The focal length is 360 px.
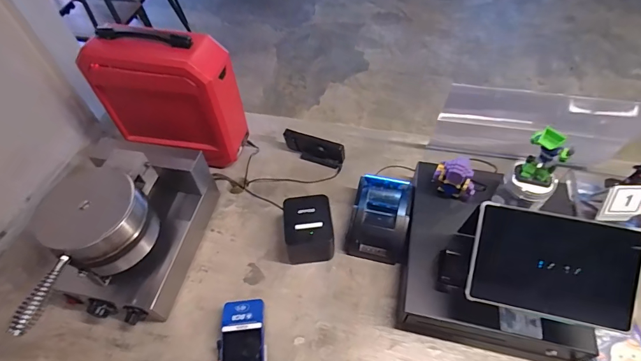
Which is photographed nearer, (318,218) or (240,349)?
(240,349)

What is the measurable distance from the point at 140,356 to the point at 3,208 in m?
0.547

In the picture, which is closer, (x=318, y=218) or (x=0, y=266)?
(x=318, y=218)

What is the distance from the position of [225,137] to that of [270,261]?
0.316 meters

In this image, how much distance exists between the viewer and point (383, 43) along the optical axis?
2533 millimetres

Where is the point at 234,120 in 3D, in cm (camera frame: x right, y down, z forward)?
(-21.5, -14.9, 91.3)

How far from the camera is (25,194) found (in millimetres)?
951

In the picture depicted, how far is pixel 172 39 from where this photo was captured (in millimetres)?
754

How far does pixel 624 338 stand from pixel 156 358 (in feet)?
2.971

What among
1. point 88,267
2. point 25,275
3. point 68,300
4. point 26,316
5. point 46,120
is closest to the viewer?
point 26,316

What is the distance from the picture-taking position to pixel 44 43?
0.936 m

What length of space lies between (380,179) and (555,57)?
214.6 centimetres

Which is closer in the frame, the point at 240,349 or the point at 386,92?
the point at 240,349

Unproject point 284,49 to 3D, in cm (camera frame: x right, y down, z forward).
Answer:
(-23.6, -85.8, 238.9)

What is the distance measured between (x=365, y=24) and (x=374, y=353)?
92.78 inches

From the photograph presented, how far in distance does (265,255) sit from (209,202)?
19.9 centimetres

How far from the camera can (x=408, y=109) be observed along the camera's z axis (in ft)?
6.366

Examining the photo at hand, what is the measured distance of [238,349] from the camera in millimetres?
692

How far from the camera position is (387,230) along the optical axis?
80.0 centimetres

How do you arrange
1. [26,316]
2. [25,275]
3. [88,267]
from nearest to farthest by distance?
[26,316]
[88,267]
[25,275]

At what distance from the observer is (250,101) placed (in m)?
2.247

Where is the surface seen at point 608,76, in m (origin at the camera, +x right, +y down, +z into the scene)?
(1.723, -0.620, 2.183)

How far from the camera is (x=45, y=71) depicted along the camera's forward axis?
97.9cm
